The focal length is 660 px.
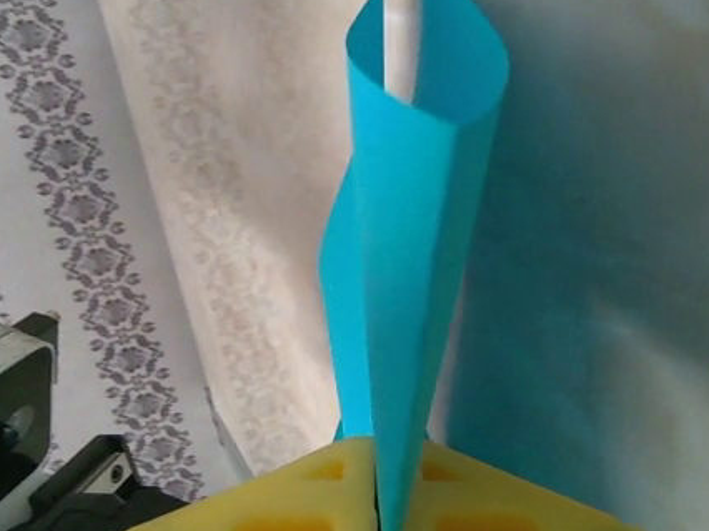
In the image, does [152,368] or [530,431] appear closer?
[530,431]

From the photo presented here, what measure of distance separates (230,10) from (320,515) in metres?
0.217

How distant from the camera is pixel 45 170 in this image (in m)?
0.670

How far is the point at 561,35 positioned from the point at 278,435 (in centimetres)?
38.1

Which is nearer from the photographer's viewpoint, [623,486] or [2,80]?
[623,486]

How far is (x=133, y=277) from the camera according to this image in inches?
28.70

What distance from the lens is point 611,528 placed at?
6.6 centimetres

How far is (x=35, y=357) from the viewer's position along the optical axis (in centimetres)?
17.4

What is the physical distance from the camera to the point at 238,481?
77.7 centimetres

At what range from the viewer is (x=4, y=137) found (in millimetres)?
649

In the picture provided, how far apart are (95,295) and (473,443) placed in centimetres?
62.7

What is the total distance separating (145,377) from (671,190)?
0.740m

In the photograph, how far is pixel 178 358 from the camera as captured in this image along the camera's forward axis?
770 mm

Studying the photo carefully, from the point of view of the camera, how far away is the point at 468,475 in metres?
0.078

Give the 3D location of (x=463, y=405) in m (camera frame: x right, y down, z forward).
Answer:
(0.028, 0.036, 0.170)

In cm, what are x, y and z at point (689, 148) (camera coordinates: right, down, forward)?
(4.4, -1.5, 8.3)

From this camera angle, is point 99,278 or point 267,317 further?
point 99,278
